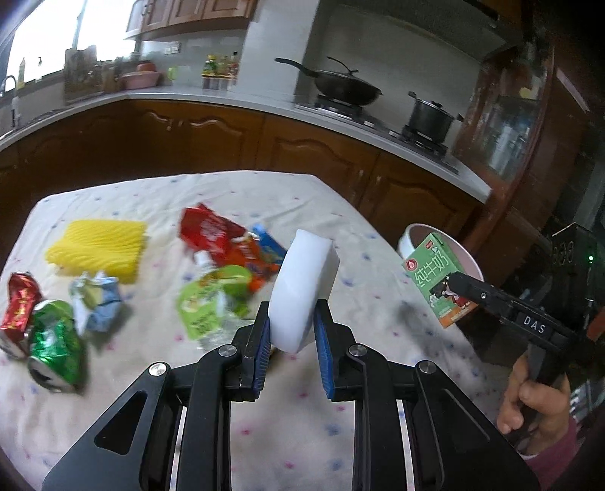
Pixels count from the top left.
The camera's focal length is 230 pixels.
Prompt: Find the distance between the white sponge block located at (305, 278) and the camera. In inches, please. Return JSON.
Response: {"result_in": 3.9}

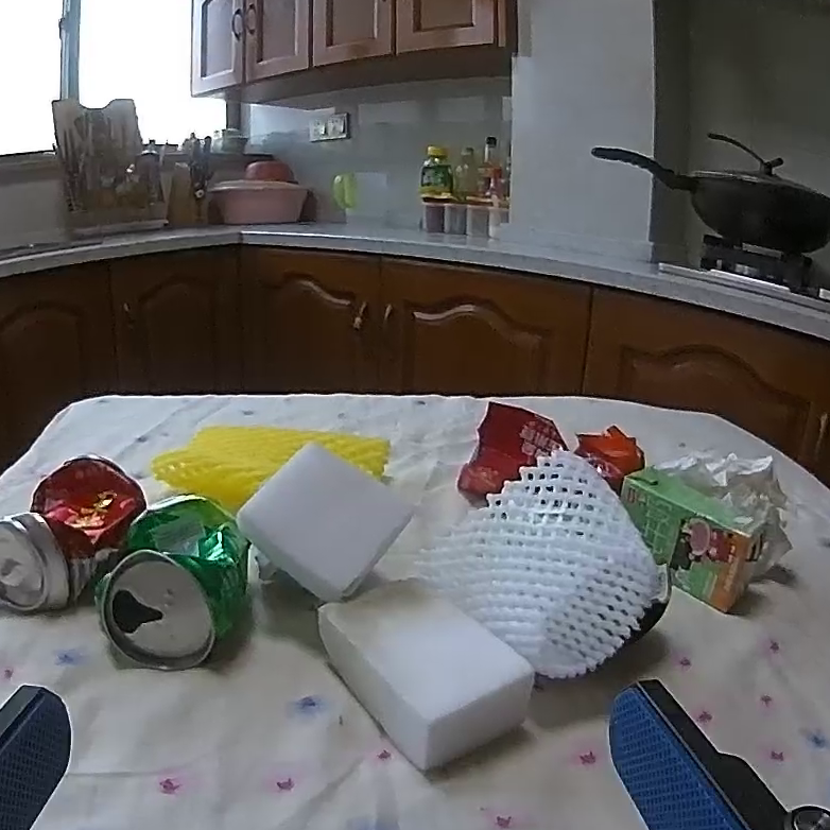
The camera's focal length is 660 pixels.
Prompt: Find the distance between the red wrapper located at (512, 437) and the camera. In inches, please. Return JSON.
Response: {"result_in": 15.3}

